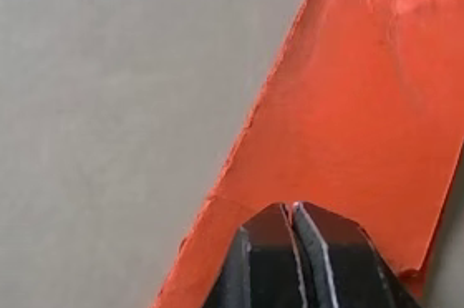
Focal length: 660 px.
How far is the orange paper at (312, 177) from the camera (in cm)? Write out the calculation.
Real span ~ 3.7 cm
Opposite edges: (237, 139), (433, 238)
Apparent span = sqrt((433 - 237)**2 + (238 - 139)**2) = 220 px
Depth = focal length * real span / apparent span = 660 * 3.7 / 220 = 11.1 cm
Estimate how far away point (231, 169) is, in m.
0.112
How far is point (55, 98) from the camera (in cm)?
12.5
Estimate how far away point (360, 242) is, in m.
0.082
